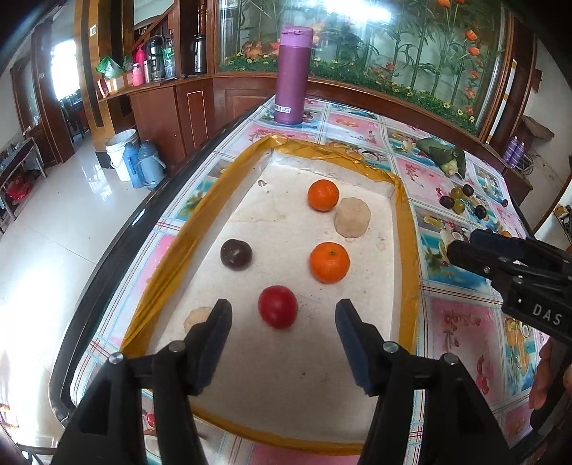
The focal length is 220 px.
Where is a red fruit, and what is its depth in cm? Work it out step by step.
Pixel: (277, 300)
Edges: (277, 285), (277, 328)
Span in pixels = 328 - 285 = 43 px
Real span ≈ 3.1 cm
Depth = focal length * real span / span in pixels = 220 * 3.1 / 43 = 15.9 cm
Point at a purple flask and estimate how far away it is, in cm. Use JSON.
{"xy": [292, 105], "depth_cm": 37.6}
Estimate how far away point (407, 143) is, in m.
0.42
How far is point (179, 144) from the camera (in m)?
1.25
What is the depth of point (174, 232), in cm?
21.1
